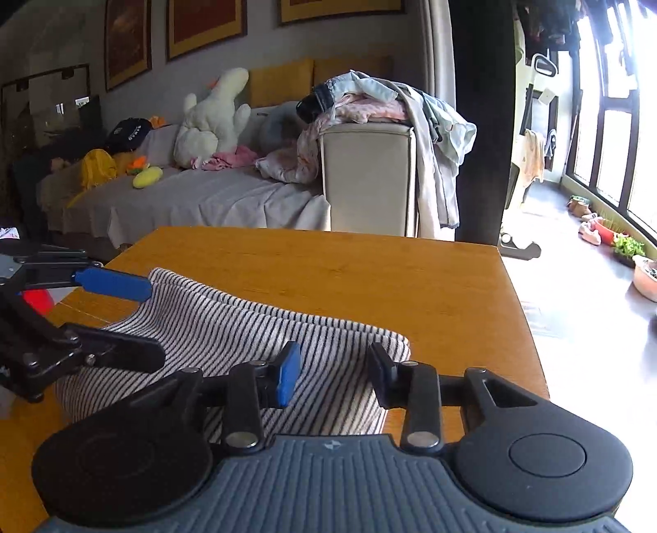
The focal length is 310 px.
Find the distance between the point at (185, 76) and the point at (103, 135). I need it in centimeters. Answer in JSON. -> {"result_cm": 106.3}
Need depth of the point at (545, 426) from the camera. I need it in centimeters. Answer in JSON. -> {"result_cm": 5.3}
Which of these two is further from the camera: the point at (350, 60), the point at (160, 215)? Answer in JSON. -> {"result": "point at (350, 60)"}
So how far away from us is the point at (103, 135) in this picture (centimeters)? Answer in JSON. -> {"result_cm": 187.0}
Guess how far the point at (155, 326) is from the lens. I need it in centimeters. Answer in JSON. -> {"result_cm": 17.0}
